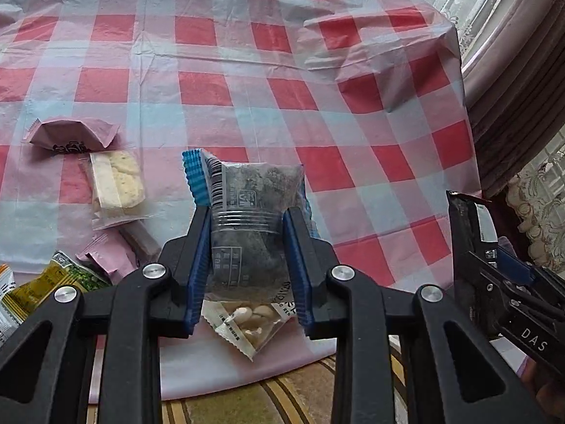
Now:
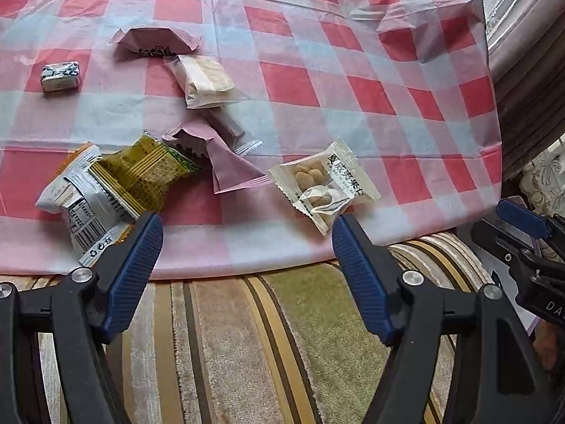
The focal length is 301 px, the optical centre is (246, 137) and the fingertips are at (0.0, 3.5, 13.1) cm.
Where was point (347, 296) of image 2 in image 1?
out of view
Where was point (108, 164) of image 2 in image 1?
[17, 298]
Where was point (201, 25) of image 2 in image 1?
[125, 104]
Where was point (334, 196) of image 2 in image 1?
[266, 315]
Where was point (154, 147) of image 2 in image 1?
[62, 275]
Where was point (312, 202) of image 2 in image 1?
[239, 323]
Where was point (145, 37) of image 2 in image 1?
[58, 132]
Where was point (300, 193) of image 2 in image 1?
[225, 314]
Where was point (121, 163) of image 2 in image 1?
[28, 298]
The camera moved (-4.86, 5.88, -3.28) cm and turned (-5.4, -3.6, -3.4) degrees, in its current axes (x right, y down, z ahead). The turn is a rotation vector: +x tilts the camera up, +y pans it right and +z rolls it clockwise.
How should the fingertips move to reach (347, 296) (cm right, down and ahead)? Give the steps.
Match in image 1: out of view, so can't triangulate
Depth ≈ 15.4 cm
Right of the camera ≈ 6.0 cm
Down from the camera ≈ 9.4 cm
Offset = (right, down, depth) - fingertips = (6.0, 9.4, 15.4) - (0.0, 3.5, 13.1) = (6.0, 5.9, 2.3) cm
Is that point where the fingertips would close? no
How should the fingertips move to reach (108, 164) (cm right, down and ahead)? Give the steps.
Match in image 1: (17, 298)
Lens distortion: too large to triangulate
Depth ≈ 16.9 cm
Right of the camera ≈ -8.4 cm
Down from the camera ≈ 1.6 cm
Offset = (right, down, depth) - fingertips = (-8.4, 1.6, 16.9) - (0.0, 3.5, 13.1) = (-8.4, -1.9, 3.8) cm
Is that point where the fingertips would close? no
